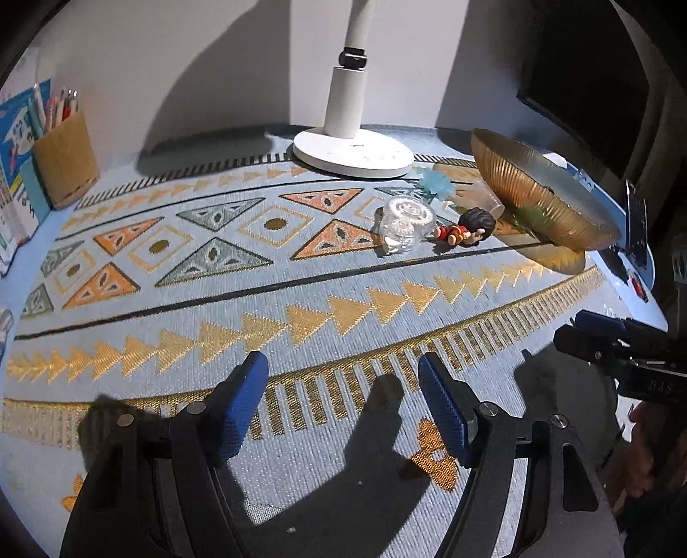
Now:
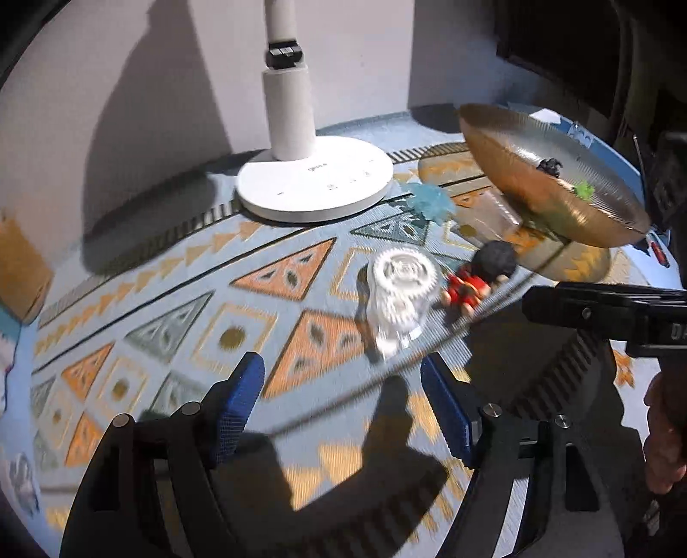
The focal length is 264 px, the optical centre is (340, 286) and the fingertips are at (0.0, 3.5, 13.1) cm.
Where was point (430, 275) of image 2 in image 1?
[428, 216]
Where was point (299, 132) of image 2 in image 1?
[350, 118]
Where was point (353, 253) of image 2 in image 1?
[374, 199]
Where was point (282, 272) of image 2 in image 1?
[321, 197]
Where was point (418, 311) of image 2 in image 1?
[416, 233]
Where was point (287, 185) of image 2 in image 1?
[333, 149]
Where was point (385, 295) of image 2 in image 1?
[395, 218]
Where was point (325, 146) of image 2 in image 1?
[365, 134]
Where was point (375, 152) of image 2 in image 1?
[402, 147]
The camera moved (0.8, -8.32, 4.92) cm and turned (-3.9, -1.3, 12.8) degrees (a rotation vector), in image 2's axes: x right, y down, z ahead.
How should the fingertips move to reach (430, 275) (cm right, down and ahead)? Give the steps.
Same point in image 1: (428, 216)
Lens distortion: small
Corrected for the turn = (428, 216) rotated by (3.9, 1.3, -12.8) degrees = (416, 177)
Shift in y = 177 − 275 = -98 px
Pixels from centre = 177 − 286 = -109 px
Depth = (focal length × move down − pixels from centre × move ahead) / shift = (264 × (-8.32) − (-109) × 4.92) / (-98) = (-2196.48 − (-536.28)) / (-98) = -1660.2 / (-98) = 16.9 cm
Right of the camera ≈ 6.0 cm
Down from the camera ≈ -0.7 cm
Offset = (right, down, depth) − fingertips = (6.0, -0.7, 16.9) − (0.0, 3.5, 13.1) = (6.0, -4.2, 3.8) cm
If I closed now, would that point be between the fingertips? no
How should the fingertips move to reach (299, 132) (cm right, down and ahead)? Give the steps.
Same point in image 1: (350, 118)
Lens distortion: too large to triangulate
Estimated depth ≈ 22.8 cm
Right of the camera ≈ -4.1 cm
Down from the camera ≈ -15.2 cm
Offset = (right, down, depth) − fingertips = (-4.1, -15.2, 22.8) − (0.0, 3.5, 13.1) = (-4.1, -18.7, 9.7) cm
If I closed now, would that point be between the fingertips? no
